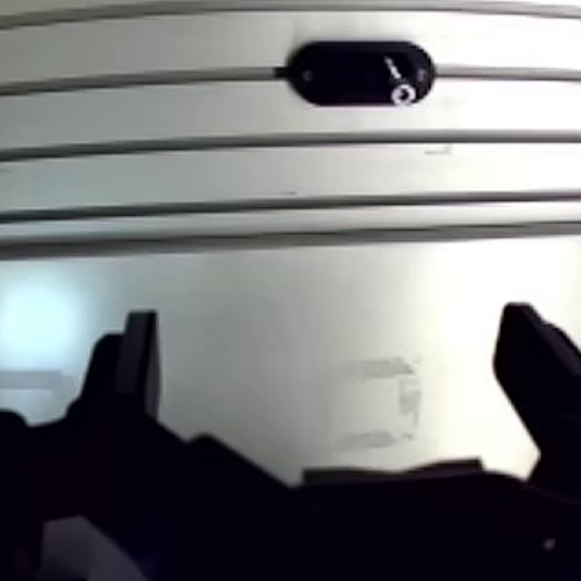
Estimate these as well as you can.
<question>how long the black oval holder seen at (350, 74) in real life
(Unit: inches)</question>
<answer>4.5 in</answer>
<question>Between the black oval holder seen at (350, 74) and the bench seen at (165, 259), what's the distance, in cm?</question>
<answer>19.5 cm</answer>
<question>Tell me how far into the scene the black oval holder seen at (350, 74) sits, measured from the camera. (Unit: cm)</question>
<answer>47.4 cm</answer>
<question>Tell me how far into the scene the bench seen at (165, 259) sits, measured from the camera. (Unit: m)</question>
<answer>0.535 m</answer>
